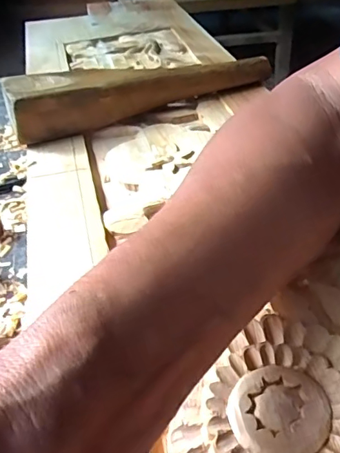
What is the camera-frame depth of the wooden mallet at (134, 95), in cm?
47.3
